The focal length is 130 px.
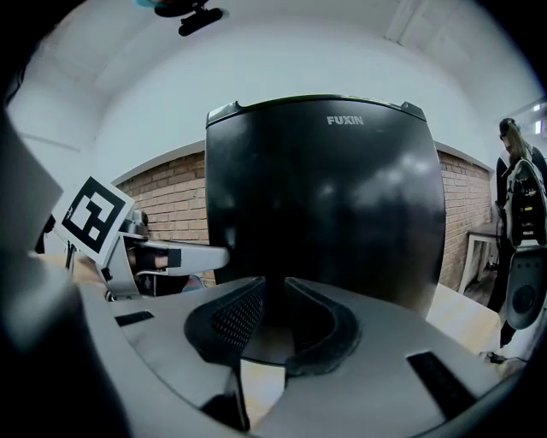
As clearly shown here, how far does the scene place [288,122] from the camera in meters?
0.149

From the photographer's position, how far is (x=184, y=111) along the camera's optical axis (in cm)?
54.9

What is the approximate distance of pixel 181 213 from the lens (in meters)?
0.697

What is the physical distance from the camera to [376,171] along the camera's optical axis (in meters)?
0.135

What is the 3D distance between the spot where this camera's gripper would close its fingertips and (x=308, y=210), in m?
0.088

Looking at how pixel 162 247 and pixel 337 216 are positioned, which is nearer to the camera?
pixel 162 247

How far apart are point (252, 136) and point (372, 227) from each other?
197 mm

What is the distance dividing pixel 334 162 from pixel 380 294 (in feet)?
0.655

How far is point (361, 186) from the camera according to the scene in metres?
0.139

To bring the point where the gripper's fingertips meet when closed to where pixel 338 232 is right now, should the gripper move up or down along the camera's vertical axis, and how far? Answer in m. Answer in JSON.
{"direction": "up", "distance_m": 0.032}

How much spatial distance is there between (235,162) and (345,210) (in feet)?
0.508

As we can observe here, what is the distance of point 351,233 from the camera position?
0.476ft

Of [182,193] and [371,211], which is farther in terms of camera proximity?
[182,193]

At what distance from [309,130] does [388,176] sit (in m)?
0.119

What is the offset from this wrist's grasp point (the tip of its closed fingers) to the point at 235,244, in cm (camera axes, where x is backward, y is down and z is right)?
(-6.3, -1.3, -4.5)

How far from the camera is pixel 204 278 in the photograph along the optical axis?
67.3 cm

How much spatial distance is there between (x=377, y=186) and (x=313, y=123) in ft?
0.378

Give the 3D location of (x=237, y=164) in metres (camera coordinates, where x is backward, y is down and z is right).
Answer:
(-0.163, -0.067, -0.049)

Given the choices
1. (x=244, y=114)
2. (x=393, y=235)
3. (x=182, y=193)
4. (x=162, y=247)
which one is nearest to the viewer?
(x=162, y=247)

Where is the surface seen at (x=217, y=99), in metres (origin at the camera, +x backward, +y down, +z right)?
(-0.527, -0.623, -0.305)

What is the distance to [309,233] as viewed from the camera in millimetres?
153

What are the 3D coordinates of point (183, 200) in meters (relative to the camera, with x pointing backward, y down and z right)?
(-0.696, -0.087, -0.555)

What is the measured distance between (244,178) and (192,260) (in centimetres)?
11.7

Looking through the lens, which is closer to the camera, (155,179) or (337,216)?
(337,216)

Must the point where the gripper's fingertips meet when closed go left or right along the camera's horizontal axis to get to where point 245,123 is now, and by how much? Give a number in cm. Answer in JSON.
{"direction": "left", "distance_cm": 3.3}

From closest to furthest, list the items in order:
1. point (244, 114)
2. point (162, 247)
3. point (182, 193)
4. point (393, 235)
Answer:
point (162, 247), point (393, 235), point (244, 114), point (182, 193)

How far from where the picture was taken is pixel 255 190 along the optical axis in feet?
0.529
